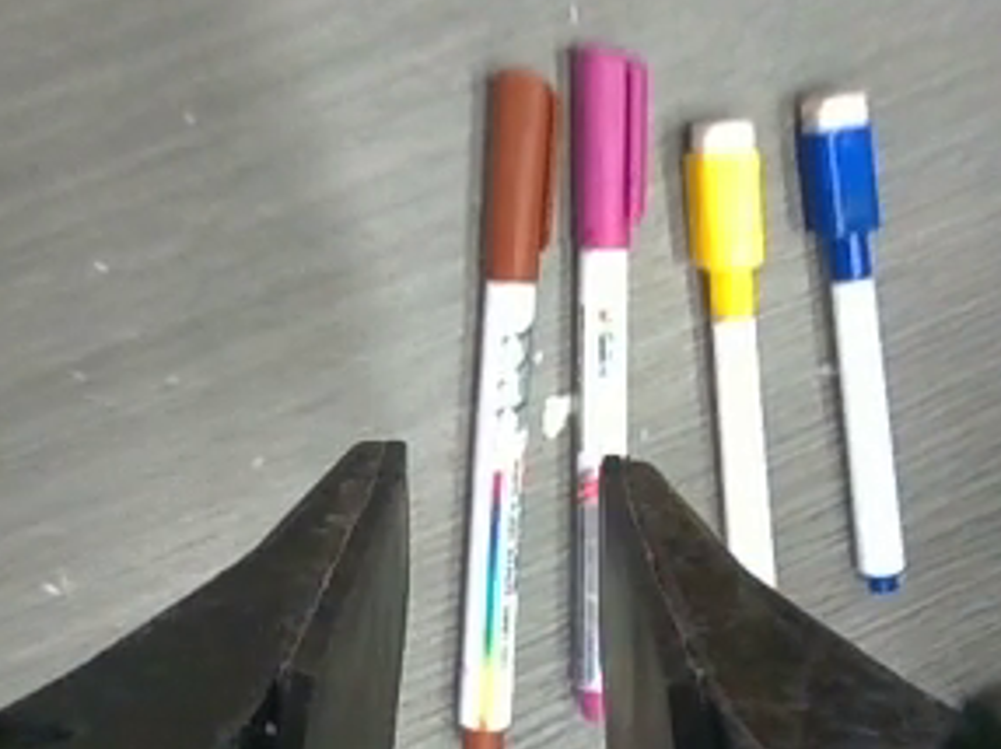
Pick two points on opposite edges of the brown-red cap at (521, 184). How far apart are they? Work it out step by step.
Actual size ≈ 4.1 cm
Edge pixels: (521, 71), (521, 281)
Size in pixels = 281 − 71 = 210 px
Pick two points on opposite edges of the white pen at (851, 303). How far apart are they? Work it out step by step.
Actual size ≈ 11.1 cm
Edge pixels: (830, 97), (882, 594)
Size in pixels = √((882 − 830)² + (594 − 97)²) = 500 px
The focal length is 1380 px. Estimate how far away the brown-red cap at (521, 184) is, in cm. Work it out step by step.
Depth = focal length × actual size ÷ size in pixels = 1380 × 4.1 ÷ 210 = 26.9 cm
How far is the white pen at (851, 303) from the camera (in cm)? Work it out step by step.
Depth = focal length × actual size ÷ size in pixels = 1380 × 11.1 ÷ 500 = 30.6 cm
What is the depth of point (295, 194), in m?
0.27
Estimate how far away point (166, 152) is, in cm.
26.2
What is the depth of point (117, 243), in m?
0.26
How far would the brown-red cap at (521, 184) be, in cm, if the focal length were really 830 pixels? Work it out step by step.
Depth = focal length × actual size ÷ size in pixels = 830 × 4.1 ÷ 210 = 16.2 cm
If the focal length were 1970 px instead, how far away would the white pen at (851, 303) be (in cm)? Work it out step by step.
Depth = focal length × actual size ÷ size in pixels = 1970 × 11.1 ÷ 500 = 43.7 cm
